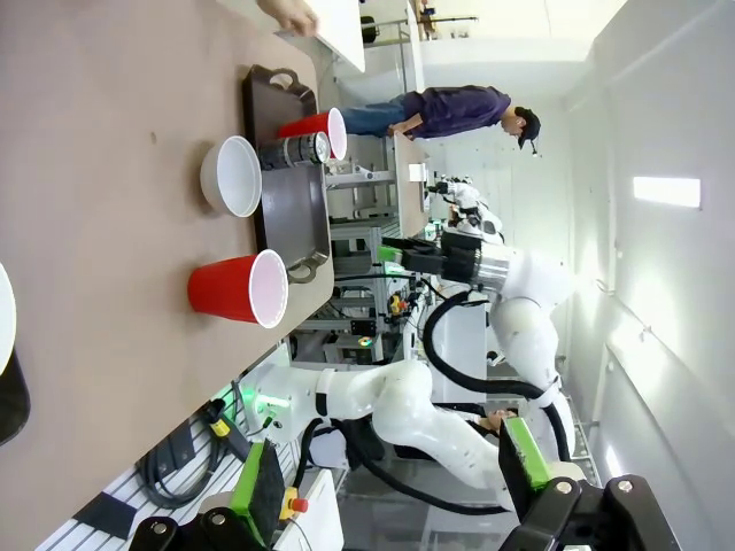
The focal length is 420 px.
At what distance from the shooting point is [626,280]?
305.8 cm

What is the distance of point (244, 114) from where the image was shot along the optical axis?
62.3cm

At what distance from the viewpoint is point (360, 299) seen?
245.3 centimetres

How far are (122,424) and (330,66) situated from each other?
143.91 inches

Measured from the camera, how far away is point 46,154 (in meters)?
0.29

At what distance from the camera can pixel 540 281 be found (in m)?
0.66

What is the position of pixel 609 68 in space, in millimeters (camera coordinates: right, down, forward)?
(2182, -1924, 2952)

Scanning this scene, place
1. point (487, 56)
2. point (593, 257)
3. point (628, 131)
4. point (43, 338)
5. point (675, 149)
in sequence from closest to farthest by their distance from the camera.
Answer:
point (43, 338) → point (675, 149) → point (628, 131) → point (487, 56) → point (593, 257)

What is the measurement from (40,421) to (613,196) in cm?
398.3

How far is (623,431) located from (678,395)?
91.7cm

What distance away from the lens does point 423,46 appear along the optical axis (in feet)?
11.39

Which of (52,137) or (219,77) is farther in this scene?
(219,77)

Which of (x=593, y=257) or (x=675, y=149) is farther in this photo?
(x=593, y=257)

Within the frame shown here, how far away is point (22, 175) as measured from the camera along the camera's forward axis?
0.865 feet

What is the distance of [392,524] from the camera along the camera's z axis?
288.8 cm

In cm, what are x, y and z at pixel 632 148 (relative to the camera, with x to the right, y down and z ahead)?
(216.6, -108.9, 279.8)

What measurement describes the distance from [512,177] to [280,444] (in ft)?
12.88

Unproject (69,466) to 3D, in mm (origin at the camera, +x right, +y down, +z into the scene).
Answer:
(-287, 178, 300)

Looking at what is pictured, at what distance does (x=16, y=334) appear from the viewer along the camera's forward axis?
263 mm

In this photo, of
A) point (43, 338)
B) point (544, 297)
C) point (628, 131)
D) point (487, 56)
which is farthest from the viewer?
point (487, 56)

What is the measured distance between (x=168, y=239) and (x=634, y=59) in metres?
3.56

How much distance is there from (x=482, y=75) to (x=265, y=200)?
3.72 metres

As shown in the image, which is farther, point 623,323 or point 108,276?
point 623,323
